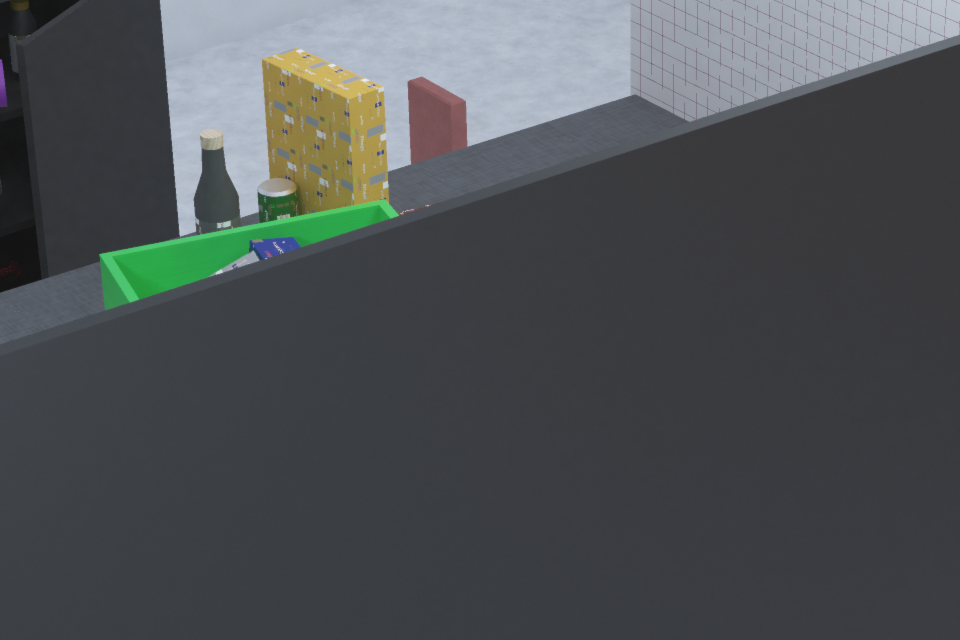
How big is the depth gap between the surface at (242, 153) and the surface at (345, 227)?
The offset in depth of the surface at (242, 153) relative to the surface at (345, 227) is 2.75 m.
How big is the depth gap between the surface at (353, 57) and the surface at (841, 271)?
The offset in depth of the surface at (353, 57) relative to the surface at (841, 271) is 3.67 m.
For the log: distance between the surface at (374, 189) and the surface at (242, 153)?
The straight-line distance between the surface at (374, 189) and the surface at (242, 153) is 2.69 m.
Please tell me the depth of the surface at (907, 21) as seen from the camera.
The range from the camera to the surface at (907, 21) is 3.78 m.
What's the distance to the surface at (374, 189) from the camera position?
The surface at (374, 189) lies at roughly 3.73 m from the camera.
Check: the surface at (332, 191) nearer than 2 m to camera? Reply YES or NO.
NO
